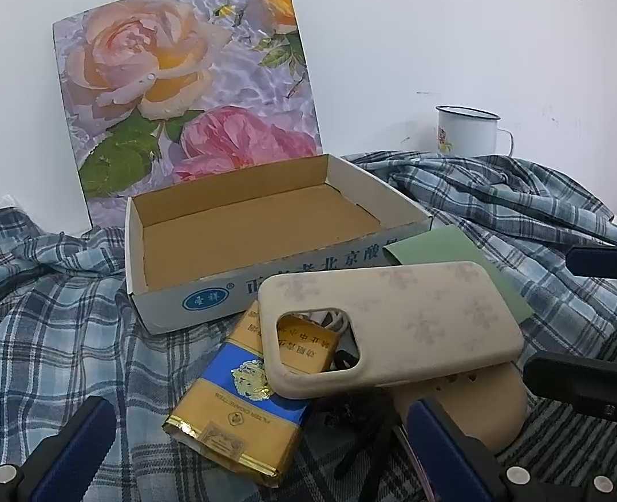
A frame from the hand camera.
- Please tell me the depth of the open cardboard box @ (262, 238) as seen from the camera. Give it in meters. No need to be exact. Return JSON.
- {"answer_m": 0.33}
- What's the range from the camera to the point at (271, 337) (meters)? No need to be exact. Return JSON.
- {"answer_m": 0.16}
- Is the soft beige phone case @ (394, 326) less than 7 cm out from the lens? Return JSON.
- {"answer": false}
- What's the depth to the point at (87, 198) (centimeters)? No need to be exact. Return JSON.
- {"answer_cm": 34}
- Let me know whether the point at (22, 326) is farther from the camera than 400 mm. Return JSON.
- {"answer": false}
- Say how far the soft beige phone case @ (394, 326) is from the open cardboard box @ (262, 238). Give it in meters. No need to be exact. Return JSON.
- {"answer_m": 0.19}
